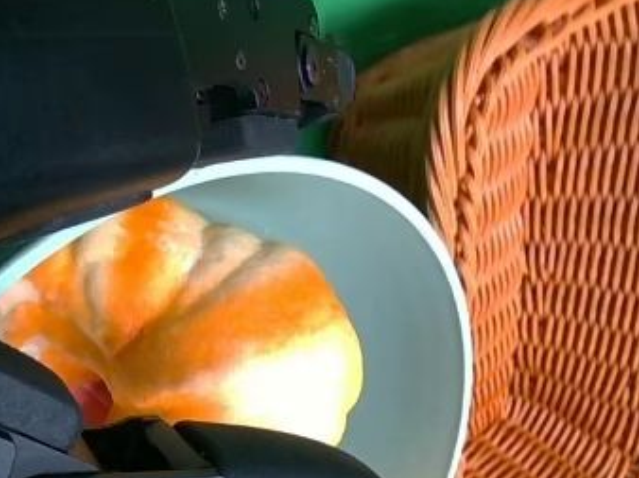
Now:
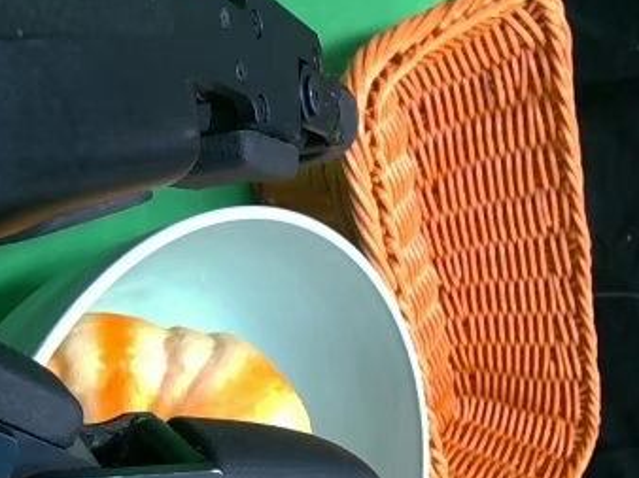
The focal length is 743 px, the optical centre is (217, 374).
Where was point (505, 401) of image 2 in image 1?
[562, 414]
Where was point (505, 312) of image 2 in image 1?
[592, 322]
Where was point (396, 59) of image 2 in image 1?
[536, 32]
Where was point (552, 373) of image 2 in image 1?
[625, 400]
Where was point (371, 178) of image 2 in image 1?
[458, 186]
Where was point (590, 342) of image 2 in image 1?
out of view
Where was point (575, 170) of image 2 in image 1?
out of view
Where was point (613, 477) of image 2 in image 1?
out of view
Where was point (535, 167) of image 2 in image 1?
out of view
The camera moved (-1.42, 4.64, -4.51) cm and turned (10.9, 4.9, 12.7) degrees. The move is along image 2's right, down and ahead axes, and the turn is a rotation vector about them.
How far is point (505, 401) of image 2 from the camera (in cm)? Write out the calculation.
Match in image 1: (562, 414)
Lens distortion: small
Corrected for the turn = (562, 414) rotated by (-10.9, -4.9, -12.7) degrees = (509, 484)
Parallax in y = 484 - 401 = 83 px
Pixels from centre = 484 - 374 = 110 px
Depth = (focal length * move down - pixels from centre * move ahead) / parallax = (743 * 4.64 - 110 * (-4.51)) / 83 = (3447.52 - (-496.1)) / 83 = 3943.62 / 83 = 47.5 cm
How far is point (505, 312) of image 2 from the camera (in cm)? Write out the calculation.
Match in image 1: (592, 322)
Lens distortion: small
Corrected for the turn = (592, 322) rotated by (-10.9, -4.9, -12.7) degrees = (510, 391)
Parallax in y = 391 - 312 = 79 px
Pixels from centre = 391 - 374 = 17 px
Depth = (focal length * move down - pixels from centre * move ahead) / parallax = (743 * 4.64 - 17 * (-4.51)) / 79 = (3447.52 - (-76.67)) / 79 = 3524.19 / 79 = 44.6 cm
